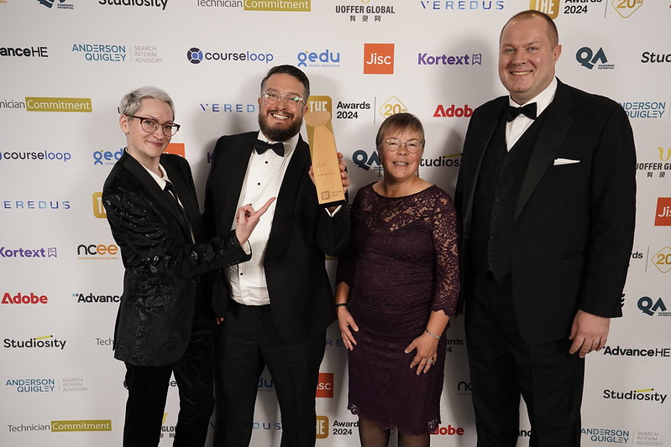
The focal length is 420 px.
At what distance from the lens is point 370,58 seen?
2.06 metres

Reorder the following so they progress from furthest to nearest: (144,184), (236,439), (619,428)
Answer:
(619,428) > (236,439) > (144,184)

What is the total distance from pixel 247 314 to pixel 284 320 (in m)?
0.18

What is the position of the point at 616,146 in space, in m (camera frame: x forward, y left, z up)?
(1.49, -1.01, 0.28)

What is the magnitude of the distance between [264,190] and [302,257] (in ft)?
1.09

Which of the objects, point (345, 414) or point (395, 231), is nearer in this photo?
point (395, 231)

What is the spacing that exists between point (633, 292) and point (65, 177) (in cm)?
302

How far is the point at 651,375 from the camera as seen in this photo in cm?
225

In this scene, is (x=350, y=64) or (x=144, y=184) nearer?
(x=144, y=184)

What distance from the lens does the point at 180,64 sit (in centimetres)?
207

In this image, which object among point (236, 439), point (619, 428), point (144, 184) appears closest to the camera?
point (144, 184)

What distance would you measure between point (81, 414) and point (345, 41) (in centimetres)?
248

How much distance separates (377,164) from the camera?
7.13 ft

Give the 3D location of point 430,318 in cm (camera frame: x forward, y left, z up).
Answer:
(173, -39, -39)

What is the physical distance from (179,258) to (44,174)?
1167 mm

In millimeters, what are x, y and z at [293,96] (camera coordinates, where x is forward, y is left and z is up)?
(1753, 176, 536)

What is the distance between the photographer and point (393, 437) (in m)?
2.36

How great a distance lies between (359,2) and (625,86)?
1.36m

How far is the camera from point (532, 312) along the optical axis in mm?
1604

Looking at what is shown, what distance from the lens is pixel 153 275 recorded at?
5.17ft

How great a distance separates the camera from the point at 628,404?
2279 mm

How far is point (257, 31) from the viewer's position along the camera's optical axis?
204cm
